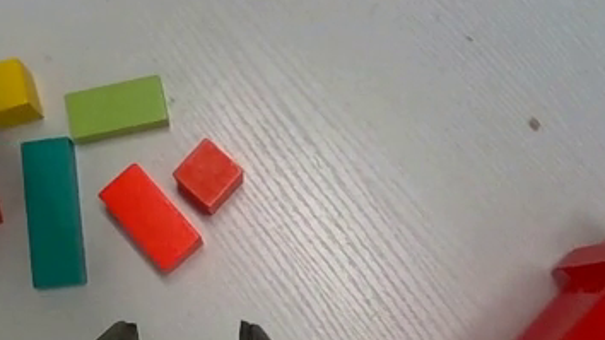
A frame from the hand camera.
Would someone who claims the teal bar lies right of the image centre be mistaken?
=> yes
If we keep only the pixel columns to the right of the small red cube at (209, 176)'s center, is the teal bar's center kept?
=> no
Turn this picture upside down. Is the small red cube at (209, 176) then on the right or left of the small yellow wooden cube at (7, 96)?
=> left
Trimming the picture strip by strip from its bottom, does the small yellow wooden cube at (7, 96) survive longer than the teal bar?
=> yes
